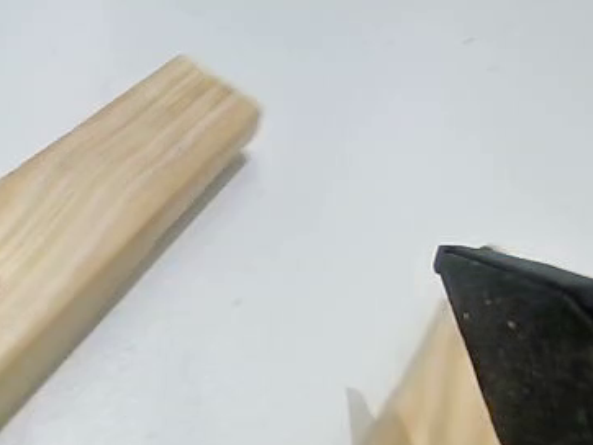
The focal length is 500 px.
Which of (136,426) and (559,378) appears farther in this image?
(136,426)

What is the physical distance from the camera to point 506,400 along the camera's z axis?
0.086m

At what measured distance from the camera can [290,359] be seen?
13.4 centimetres

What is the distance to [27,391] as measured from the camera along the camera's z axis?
103 millimetres

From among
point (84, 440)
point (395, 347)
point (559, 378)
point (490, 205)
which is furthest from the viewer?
point (490, 205)

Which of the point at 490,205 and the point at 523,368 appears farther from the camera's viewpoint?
the point at 490,205

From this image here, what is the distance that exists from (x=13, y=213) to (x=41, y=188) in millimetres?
10

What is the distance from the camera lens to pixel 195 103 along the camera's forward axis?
15.8 cm

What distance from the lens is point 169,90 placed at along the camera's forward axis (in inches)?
6.20

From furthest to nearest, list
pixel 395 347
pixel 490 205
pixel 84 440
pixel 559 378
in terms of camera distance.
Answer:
pixel 490 205, pixel 395 347, pixel 84 440, pixel 559 378

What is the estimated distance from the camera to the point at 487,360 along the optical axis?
91 millimetres

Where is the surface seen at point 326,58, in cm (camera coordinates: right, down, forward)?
(1.3, -7.7, 23.8)

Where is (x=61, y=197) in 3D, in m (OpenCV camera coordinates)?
(-0.059, -0.006, 0.118)

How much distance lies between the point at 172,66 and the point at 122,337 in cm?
9.6

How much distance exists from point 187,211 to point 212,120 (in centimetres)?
3.0

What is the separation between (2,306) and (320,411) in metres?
0.080

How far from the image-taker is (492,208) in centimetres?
20.6

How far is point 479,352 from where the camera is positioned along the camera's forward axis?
0.092 meters

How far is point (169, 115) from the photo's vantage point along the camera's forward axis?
15.1 centimetres

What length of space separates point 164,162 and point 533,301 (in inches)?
3.81

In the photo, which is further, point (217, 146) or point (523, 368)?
point (217, 146)

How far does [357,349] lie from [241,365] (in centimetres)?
3.5

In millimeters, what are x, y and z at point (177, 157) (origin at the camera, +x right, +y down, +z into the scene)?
(-34, -19, 141)
